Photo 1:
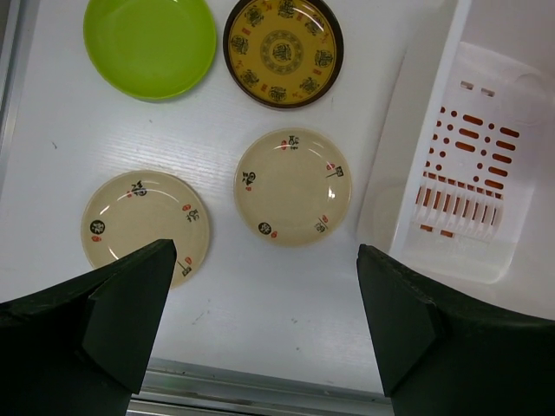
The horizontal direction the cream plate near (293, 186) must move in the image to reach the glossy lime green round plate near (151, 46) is left.
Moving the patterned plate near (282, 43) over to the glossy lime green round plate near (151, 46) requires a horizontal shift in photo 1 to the left.
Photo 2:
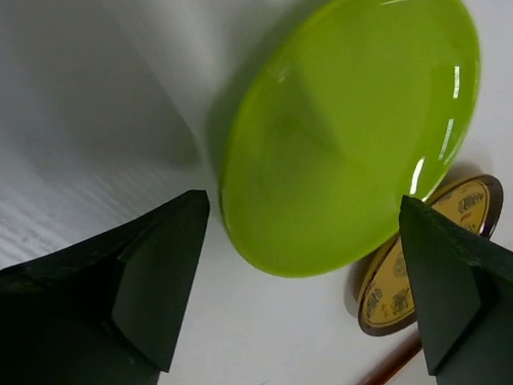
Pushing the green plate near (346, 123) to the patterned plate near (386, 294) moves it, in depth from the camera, farther
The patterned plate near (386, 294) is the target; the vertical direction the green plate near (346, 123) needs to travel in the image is down.
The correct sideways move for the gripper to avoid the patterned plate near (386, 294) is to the left.
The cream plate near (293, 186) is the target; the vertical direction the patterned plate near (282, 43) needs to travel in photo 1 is down.
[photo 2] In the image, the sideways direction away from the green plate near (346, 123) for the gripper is left.
